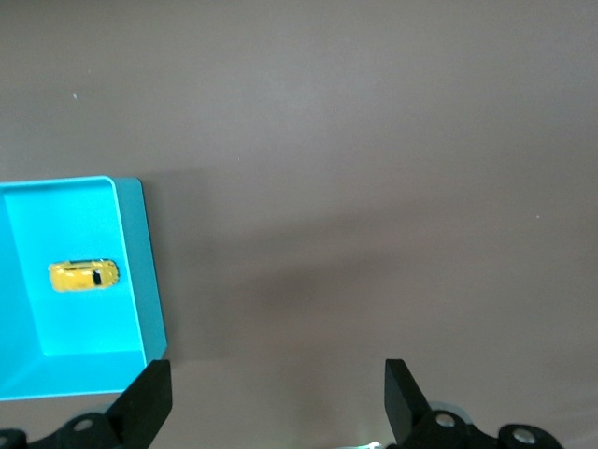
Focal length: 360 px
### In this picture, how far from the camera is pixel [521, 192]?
52.4 centimetres

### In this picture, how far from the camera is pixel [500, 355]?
58.8 centimetres

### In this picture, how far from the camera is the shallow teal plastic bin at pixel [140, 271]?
48.5 centimetres

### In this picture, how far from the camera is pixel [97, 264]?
53.0 centimetres

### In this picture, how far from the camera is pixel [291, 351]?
58.3 centimetres

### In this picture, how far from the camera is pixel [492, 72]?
48.4 centimetres

